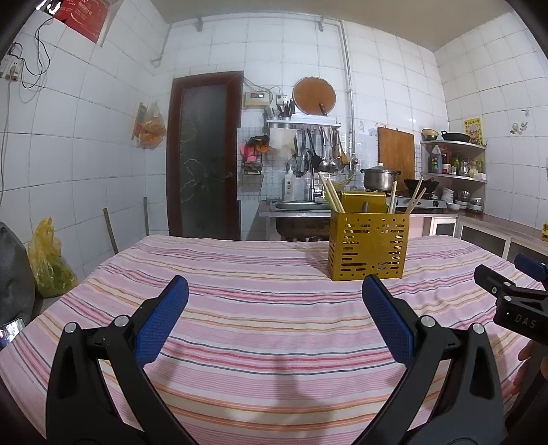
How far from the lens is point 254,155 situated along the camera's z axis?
159.7 cm

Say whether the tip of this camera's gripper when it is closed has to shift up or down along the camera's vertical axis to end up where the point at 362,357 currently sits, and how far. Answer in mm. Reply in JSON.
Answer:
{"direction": "down", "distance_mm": 118}

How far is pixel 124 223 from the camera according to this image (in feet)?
4.411

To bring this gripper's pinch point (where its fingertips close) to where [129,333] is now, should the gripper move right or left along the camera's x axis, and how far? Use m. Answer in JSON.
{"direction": "left", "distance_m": 0.052}

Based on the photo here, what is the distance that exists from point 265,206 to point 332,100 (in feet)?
3.587

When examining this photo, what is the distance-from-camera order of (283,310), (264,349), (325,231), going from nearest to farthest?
(264,349), (283,310), (325,231)

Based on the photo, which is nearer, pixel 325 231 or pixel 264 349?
pixel 264 349

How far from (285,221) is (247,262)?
31.77 inches

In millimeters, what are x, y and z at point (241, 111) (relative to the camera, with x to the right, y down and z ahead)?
(-264, -876, 1561)

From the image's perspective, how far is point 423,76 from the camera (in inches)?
59.86

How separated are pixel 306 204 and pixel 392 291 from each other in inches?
47.00

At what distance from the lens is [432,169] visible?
1.581 m

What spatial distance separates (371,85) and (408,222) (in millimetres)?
1853

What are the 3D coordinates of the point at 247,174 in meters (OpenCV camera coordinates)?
(-0.198, -0.328, 1.555)

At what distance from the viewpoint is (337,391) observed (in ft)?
0.455

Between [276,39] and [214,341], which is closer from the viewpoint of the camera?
[214,341]

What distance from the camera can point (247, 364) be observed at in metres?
0.178

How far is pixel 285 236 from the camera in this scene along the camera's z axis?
1289 millimetres

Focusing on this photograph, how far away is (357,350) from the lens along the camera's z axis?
0.633 ft

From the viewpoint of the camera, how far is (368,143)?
1.637 meters

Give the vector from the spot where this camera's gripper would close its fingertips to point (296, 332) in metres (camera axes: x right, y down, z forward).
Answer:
(0.028, 0.106, 0.104)

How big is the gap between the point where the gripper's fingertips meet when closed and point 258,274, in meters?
0.275

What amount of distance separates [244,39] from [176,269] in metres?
2.036

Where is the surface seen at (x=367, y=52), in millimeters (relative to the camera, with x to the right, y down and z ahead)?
(936, -1653, 1473)

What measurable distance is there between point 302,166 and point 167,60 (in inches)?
65.94

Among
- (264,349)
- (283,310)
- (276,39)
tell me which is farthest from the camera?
(276,39)
